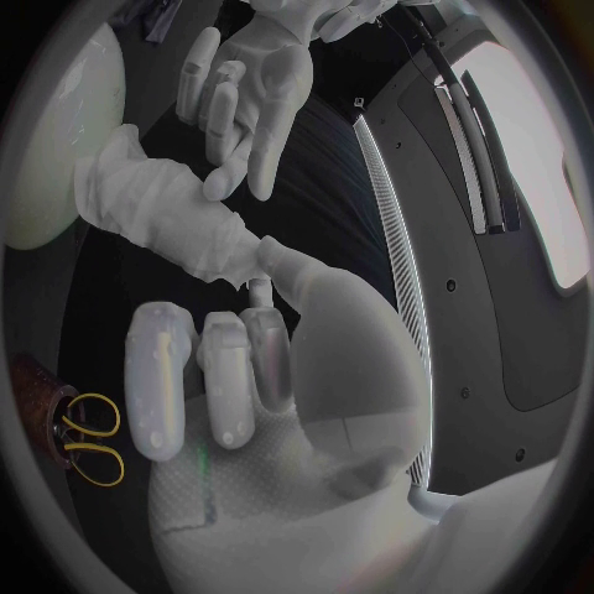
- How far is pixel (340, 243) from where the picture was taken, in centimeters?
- About 104.3 cm.
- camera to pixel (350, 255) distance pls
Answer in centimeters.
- About 108.1 cm.
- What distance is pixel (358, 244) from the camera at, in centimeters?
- About 116.9 cm.
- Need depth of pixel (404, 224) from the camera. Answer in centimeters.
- About 135.4 cm.
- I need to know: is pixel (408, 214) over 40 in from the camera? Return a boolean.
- True
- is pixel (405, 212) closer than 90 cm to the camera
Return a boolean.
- False
